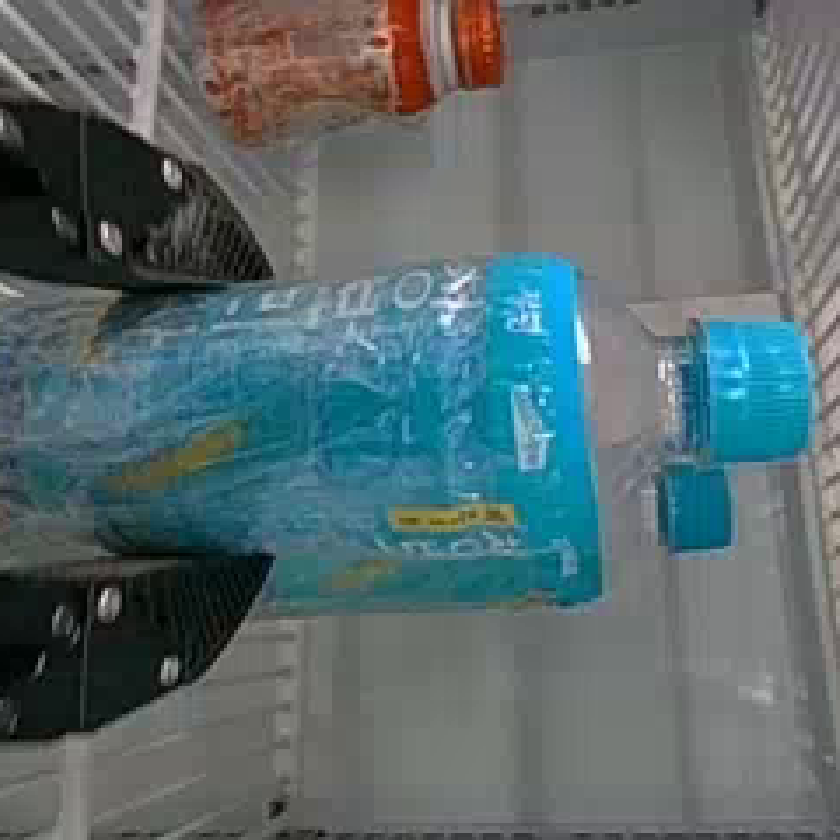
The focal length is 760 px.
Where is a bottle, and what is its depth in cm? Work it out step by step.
Location: (313, 64)
Endpoints: (201, 73), (502, 73)
Size in the image = 502 - 201 = 301 px
Real size ≈ 12.8 cm
Distance from the camera = focal length * real size / size in the image = 760 * 12.8 / 301 = 32.3 cm
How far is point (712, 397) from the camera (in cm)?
15.0
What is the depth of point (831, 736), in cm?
37.8
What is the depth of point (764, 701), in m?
0.389
